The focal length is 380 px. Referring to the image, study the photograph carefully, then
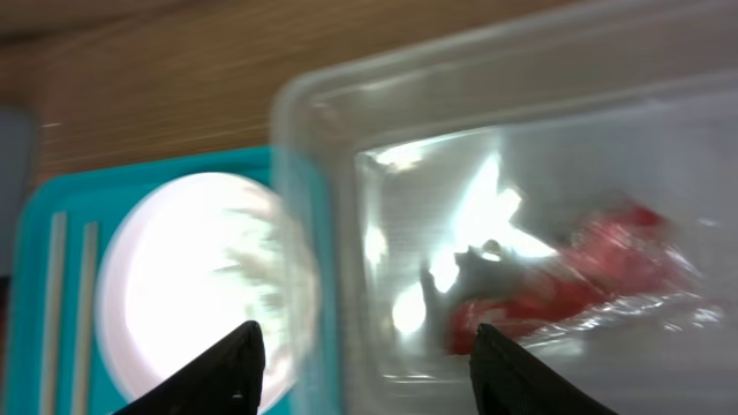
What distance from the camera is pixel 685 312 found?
207 mm

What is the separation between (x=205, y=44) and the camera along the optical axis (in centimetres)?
33.6

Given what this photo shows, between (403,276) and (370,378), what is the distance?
73 millimetres

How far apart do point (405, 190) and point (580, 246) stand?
4.53 inches

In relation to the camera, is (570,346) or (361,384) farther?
(361,384)

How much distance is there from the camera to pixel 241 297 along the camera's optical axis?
0.926ft

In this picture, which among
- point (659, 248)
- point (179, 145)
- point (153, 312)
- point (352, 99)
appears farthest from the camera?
point (179, 145)

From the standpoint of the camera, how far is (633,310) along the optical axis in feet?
0.699

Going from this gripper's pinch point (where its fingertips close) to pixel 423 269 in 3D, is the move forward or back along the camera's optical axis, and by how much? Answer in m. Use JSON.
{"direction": "forward", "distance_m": 0.158}

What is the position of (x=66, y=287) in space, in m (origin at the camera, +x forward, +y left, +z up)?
(0.336, 0.272, -0.074)

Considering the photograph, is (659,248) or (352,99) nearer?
(352,99)

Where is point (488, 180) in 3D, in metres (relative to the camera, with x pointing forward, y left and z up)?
(0.248, -0.081, 0.017)

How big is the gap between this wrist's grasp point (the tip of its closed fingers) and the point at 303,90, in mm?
127

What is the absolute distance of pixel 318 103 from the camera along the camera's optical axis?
0.604 ft

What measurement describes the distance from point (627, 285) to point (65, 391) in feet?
1.445

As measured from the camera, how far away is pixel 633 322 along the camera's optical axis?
213 millimetres

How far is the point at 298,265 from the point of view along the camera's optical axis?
0.260m

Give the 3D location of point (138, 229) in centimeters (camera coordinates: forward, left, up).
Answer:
(29.9, 18.3, -1.9)

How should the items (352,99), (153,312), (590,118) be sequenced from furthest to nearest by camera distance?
(153,312) → (590,118) → (352,99)

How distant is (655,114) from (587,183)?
57 millimetres

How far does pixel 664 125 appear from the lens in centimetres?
22.4

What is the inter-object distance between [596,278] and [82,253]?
0.410 meters

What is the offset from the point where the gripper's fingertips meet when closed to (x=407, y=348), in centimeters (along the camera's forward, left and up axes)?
(15.2, -2.8, -6.0)

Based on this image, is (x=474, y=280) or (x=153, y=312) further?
(x=153, y=312)

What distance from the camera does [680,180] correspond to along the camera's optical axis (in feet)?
0.714

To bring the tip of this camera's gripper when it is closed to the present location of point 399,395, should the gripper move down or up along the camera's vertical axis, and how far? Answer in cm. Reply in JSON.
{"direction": "down", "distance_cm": 9.1}

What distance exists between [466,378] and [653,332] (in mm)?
109
